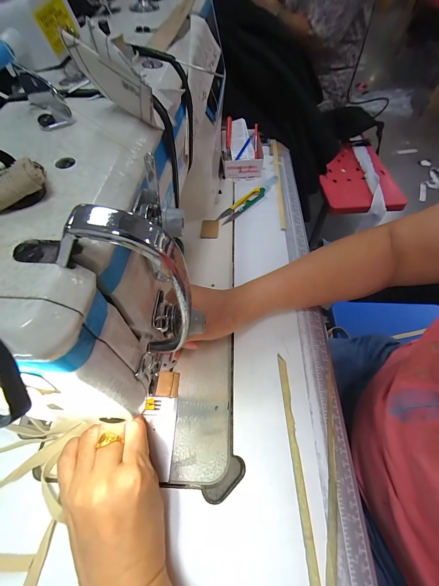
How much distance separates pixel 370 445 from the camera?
335mm

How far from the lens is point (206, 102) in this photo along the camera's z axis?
0.786 feet

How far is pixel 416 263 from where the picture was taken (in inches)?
11.33

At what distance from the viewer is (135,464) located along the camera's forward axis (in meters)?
0.193

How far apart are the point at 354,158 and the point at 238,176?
0.789 metres

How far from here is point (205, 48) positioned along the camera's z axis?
0.210 metres

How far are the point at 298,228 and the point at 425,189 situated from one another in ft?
5.544

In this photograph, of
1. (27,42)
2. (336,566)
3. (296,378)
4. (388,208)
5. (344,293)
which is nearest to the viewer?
(27,42)

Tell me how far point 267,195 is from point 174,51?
268mm

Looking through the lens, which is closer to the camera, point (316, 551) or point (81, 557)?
point (81, 557)

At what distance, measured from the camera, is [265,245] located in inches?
16.05

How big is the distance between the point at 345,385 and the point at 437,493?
195 mm

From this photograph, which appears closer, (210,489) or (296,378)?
(210,489)

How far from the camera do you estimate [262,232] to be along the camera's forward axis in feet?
1.336

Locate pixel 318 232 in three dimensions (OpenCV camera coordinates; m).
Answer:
(0.448, -0.276, 1.221)

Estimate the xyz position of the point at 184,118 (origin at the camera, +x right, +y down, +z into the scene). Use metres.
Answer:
(-0.026, -0.129, 0.199)

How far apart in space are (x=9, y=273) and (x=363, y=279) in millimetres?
325

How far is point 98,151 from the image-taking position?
0.405ft

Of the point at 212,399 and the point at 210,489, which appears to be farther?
the point at 212,399

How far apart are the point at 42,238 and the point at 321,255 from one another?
0.285m

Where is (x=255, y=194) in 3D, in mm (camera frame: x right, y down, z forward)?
(60, -164, 449)

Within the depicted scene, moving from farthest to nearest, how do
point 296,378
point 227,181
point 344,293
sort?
point 227,181 > point 344,293 > point 296,378

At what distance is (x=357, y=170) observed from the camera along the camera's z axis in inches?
38.54
